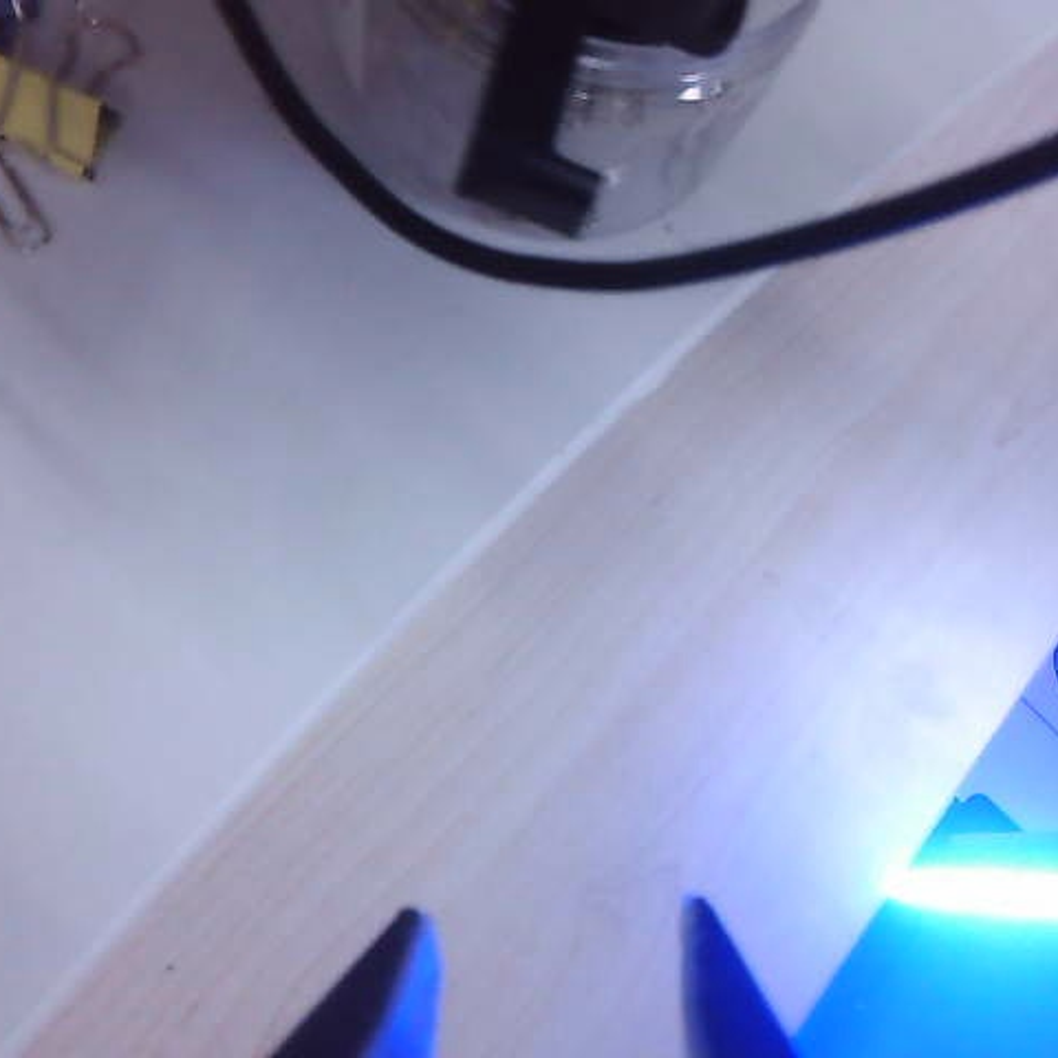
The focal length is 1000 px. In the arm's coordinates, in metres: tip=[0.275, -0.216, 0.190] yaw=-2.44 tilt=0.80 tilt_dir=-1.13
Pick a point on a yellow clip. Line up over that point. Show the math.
Yellow clip: pixel (54, 120)
Where the gripper would land: (443, 841)
Gap right in the image ≈ -0.092 m
Gap up in the image ≈ 0.141 m
Image right, in the arm's axes = (cos(yaw), sin(yaw)) = (cos(-2.44), sin(-2.44)) = (-0.764, -0.645)
Image up, in the arm's axes = (-sin(yaw), cos(yaw)) = (0.645, -0.764)
Move = gap right * image right + gap up * image up = -0.092 * (-0.764, -0.645) + 0.141 * (0.645, -0.764) = (0.161, -0.048) m
Target = tip + move = (0.275, -0.216) + (0.161, -0.048) = (0.436, -0.264) m
Length of the move = sqrt(0.161^2 + (-0.048)^2) = 0.168 m
Already lined up (within 0.02 m)? 0.168 >= 0.02, so no
